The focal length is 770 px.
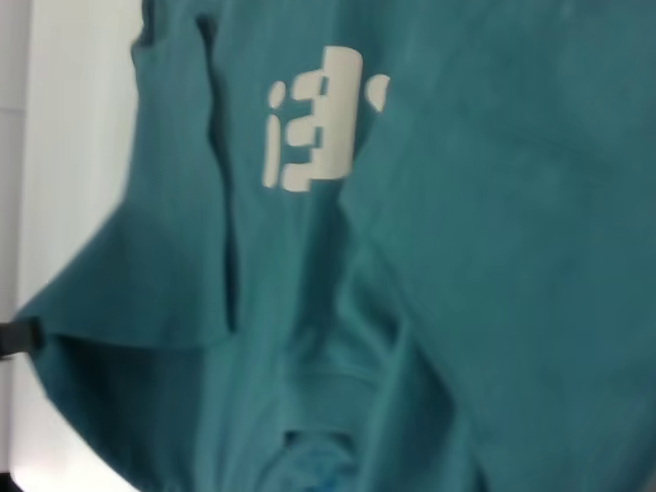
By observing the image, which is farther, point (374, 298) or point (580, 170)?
point (374, 298)

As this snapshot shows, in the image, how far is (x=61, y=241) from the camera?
0.684m

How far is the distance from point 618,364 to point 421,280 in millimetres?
74

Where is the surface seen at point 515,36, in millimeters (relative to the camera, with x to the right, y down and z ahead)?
(56, -63, 232)

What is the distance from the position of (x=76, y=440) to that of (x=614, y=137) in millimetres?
532

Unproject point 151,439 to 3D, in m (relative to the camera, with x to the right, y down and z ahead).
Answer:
(-0.104, 0.115, 0.456)

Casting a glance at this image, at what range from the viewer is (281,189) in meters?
0.375

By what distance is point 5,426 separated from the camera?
31.56 inches

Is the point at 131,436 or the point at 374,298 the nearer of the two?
the point at 374,298

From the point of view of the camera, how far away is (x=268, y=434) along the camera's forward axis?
37.1 cm

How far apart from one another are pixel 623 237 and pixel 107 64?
486 mm

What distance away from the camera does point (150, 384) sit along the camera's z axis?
1.511 feet

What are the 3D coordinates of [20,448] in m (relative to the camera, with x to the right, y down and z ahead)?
(-0.302, 0.200, 0.764)

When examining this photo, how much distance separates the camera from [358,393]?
0.314 m

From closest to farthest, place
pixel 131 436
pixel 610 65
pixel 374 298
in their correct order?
1. pixel 610 65
2. pixel 374 298
3. pixel 131 436

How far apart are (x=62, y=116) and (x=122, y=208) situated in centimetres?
25.0

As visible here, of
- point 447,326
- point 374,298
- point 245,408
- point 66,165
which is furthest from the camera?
point 66,165

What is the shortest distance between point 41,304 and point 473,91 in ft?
0.960

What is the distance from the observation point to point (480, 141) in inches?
9.69

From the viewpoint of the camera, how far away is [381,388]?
27.6 centimetres

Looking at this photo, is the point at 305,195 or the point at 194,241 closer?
the point at 305,195

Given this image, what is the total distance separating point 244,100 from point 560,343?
0.237 m

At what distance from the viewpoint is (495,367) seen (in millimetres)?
243
